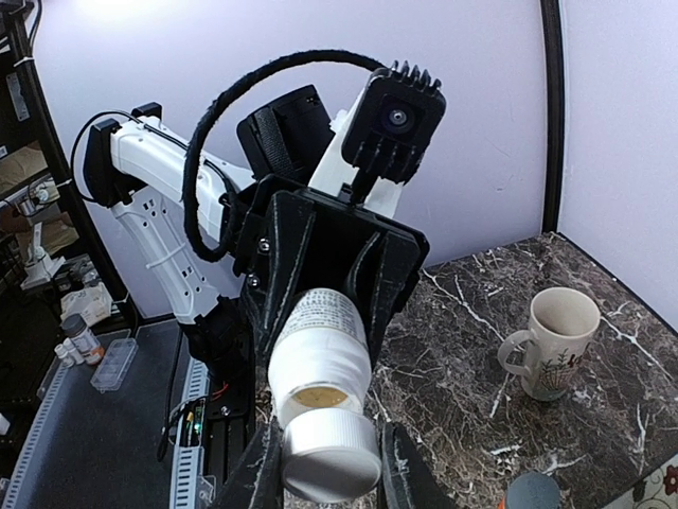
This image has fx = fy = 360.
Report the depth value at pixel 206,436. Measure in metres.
Along the camera's viewing axis, pixel 206,436 is 0.474 m out.
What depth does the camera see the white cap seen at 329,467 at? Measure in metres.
The range from the camera to the white cap seen at 329,467 is 0.082 m.
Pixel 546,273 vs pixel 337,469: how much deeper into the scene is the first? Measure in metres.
Subtracting the depth of pixel 337,469 from that of pixel 546,273 gives 0.551 m.
